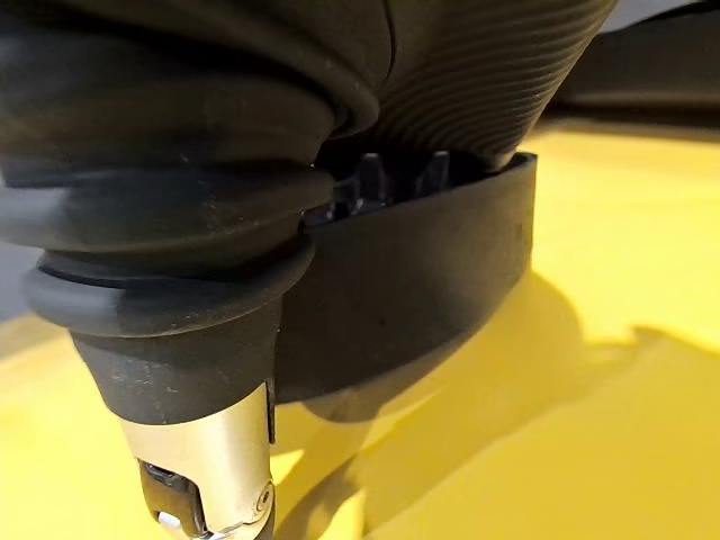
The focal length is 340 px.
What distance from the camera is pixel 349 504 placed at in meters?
0.096

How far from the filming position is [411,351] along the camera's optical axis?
11.5cm

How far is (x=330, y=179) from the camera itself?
0.067 metres

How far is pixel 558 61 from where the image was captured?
7.1cm

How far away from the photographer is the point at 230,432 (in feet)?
0.213

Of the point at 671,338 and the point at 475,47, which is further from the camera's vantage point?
the point at 671,338

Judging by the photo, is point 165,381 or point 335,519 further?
point 335,519

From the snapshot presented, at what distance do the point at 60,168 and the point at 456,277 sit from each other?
0.098 metres

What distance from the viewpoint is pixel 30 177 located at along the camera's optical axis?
46 millimetres

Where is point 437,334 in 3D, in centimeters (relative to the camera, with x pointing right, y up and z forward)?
(2.8, -1.7, 11.5)

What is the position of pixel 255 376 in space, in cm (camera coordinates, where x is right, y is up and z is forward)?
(-1.9, -1.7, 6.6)

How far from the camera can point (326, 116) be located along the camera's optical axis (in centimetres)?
6.0

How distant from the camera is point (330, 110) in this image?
6.1cm

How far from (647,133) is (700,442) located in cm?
16.4

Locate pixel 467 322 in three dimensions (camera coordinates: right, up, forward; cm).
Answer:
(3.9, -1.3, 11.8)

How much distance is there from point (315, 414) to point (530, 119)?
0.353 feet

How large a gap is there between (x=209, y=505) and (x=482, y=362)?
0.086 metres

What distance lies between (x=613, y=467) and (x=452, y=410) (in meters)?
0.040

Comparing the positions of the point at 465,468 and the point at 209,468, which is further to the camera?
the point at 465,468

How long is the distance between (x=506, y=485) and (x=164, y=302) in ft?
0.289

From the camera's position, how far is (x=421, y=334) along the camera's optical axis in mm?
113
